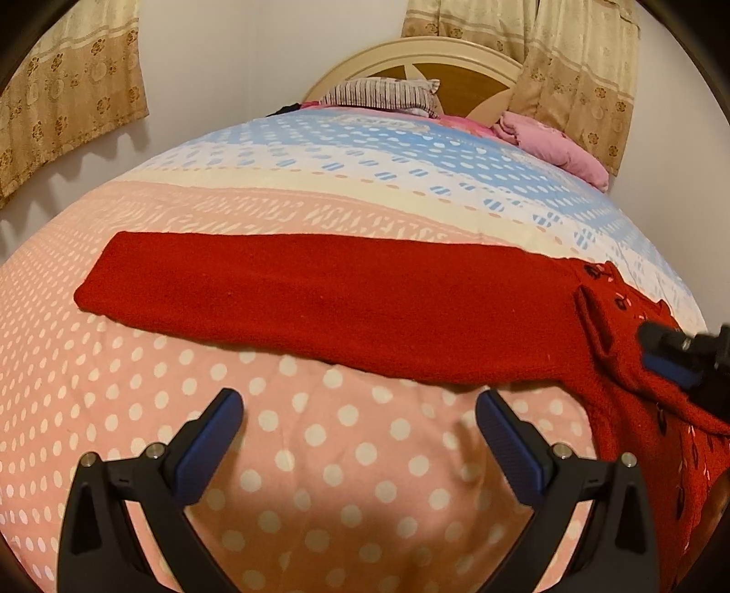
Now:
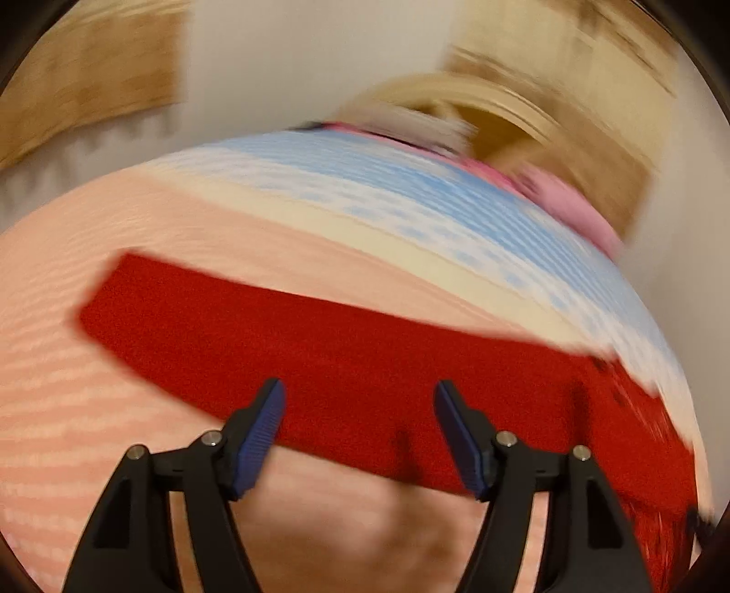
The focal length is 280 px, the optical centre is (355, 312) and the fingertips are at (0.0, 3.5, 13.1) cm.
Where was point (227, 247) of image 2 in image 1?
[212, 213]
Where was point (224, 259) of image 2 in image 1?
[212, 224]
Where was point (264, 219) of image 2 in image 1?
[243, 185]
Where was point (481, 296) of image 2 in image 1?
[459, 215]
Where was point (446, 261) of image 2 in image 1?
[422, 195]
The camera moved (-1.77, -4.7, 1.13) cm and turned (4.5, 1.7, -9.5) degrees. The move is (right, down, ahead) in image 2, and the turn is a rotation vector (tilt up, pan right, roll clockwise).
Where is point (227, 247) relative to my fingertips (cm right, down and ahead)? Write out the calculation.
Match in image 1: (212, 213)
Lens distortion: too large to triangulate
Depth: about 26.5 cm
Right of the camera: about -13.4 cm
Down from the camera: about -6.7 cm
Offset = (right, down, depth) - fingertips = (-13.4, -6.7, 26.5) - (0.0, 3.5, 13.1) = (-13.4, -10.2, 13.4) cm
Is that point where the fingertips would close? no
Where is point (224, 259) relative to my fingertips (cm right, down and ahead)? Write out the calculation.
Match in image 1: (212, 224)
Lens distortion: too large to triangulate
Depth: about 24.9 cm
Right of the camera: about -12.9 cm
Down from the camera: about -5.1 cm
Offset = (right, down, depth) - fingertips = (-12.9, -5.1, 24.9) - (0.0, 3.5, 13.1) = (-12.9, -8.6, 11.8) cm
Is that point where the fingertips would close? no
